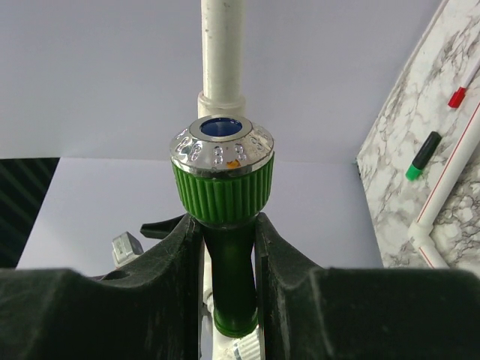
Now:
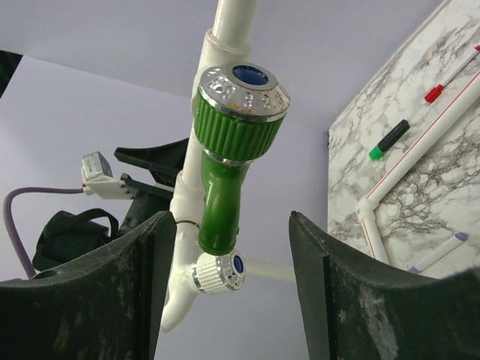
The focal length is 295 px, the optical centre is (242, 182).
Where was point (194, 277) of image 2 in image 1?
[237, 354]
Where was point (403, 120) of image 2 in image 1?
[432, 132]
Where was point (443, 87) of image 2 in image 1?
[465, 89]
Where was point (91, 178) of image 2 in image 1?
[123, 260]
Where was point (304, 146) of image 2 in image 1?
[335, 182]
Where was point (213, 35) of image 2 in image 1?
[205, 97]
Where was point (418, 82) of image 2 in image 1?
[436, 91]
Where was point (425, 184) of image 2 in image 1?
[479, 193]
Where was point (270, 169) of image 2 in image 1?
[305, 213]
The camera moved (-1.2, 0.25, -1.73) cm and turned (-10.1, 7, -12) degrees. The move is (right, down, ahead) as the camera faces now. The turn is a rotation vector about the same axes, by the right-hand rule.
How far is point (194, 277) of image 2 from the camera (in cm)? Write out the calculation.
In image 1: (237, 354)
Lens distortion: small
With the camera's turn undone = (237, 354) rotated by (10.1, -7, 12) degrees = (174, 285)
Disparity in x = 174 - 194 = -20 px
Pixels from centre = 174 - 242 = -68 px
Depth = (focal length × move right - pixels from centre × move ahead) / disparity = (295 × (-1.2) - (-68) × (-1.73)) / (-20) = (-354 - 117.64) / (-20) = -471.64 / (-20) = 23.6 cm
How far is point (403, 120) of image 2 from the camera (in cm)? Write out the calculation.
In image 1: (432, 132)
Lens distortion: small
With the camera's turn undone = (432, 132) rotated by (10.1, -7, 12) degrees = (401, 119)
Disparity in x = 401 - 403 = -2 px, too small to triangulate
Depth ≈ 56.9 cm
